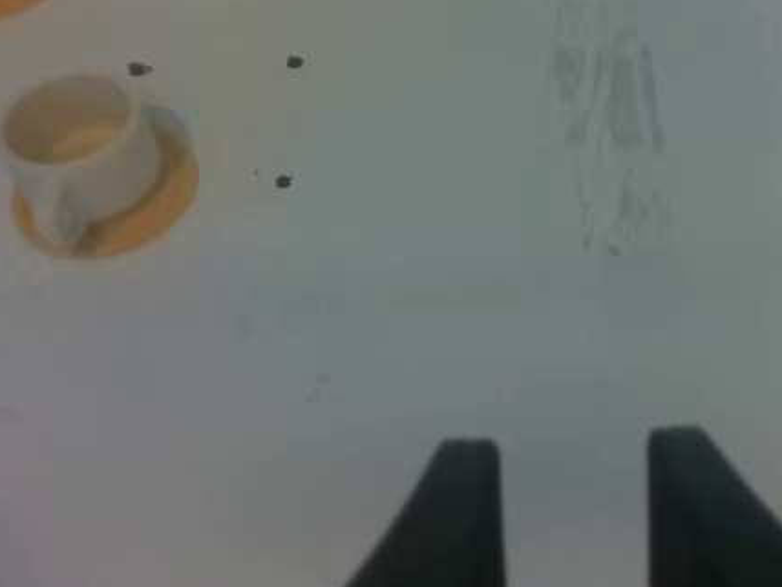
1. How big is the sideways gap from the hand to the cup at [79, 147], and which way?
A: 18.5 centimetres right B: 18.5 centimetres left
B
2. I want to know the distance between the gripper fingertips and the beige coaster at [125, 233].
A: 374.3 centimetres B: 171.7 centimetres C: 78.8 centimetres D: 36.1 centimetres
D
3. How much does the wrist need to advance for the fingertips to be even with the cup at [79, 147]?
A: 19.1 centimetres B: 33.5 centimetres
B
